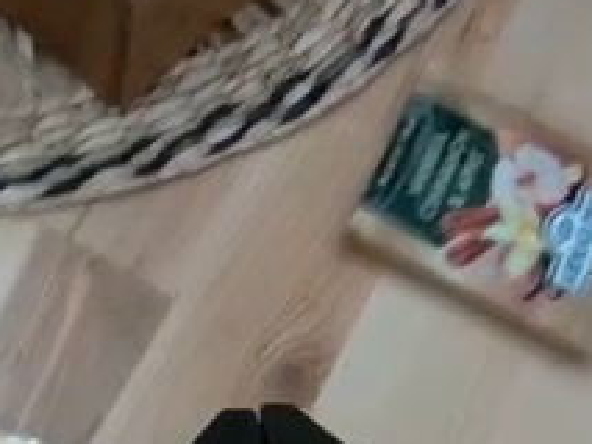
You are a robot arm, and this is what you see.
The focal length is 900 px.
(1) Are the camera and the spot at (212, 65) separated by more than 25 inches?
Solution: No.
(2) Are the camera and the spot at (9, 362) separated by more than 20 inches?
Solution: No.
(3) Are the camera and the spot at (218, 1) separated by more than 17 inches?
Solution: No.
(4) Are the camera and the spot at (415, 398) separated by more than 5 inches?
Solution: Yes.
